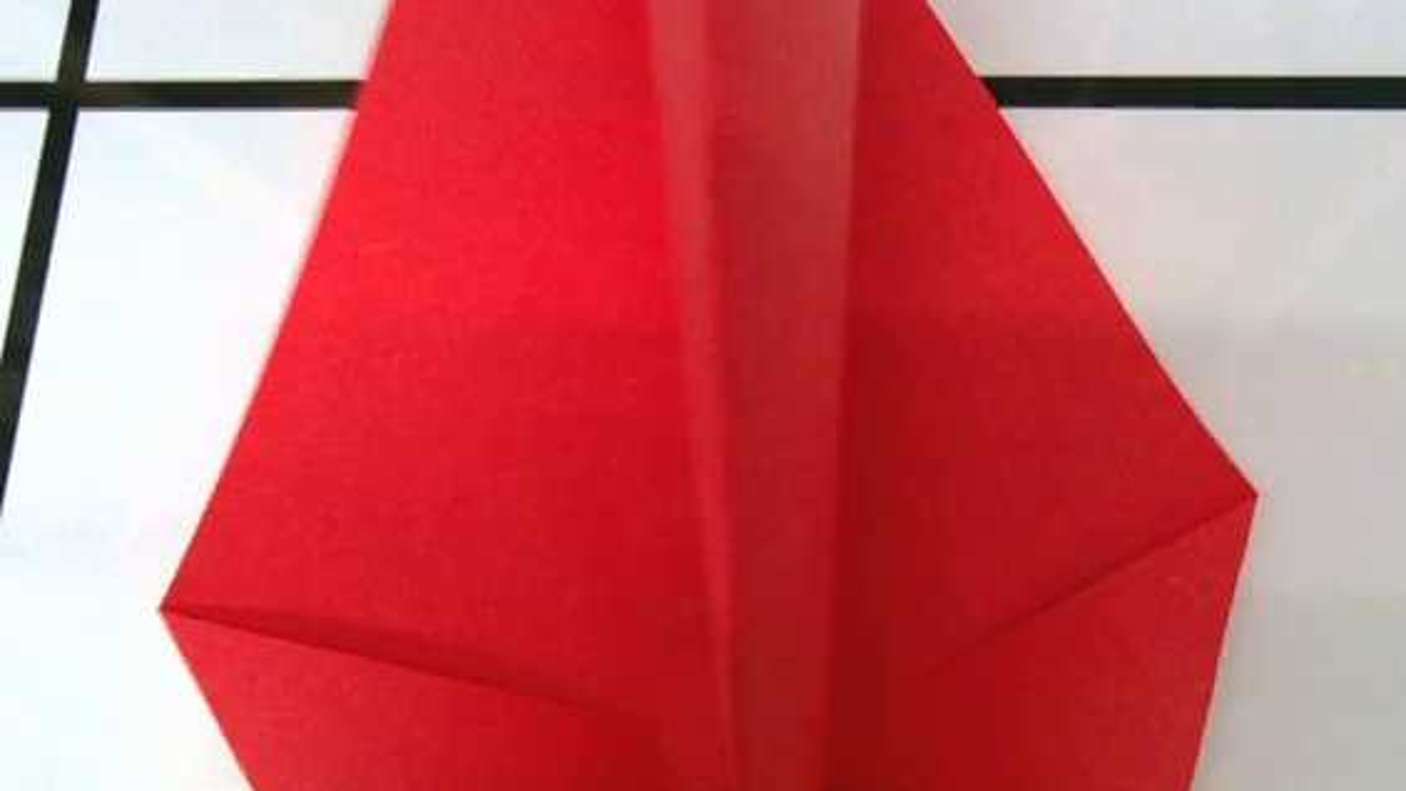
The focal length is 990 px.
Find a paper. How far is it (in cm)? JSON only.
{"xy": [842, 409], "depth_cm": 9.4}
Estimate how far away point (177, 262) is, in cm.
11.5
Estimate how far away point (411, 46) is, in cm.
10.7
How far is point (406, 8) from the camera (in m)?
0.106
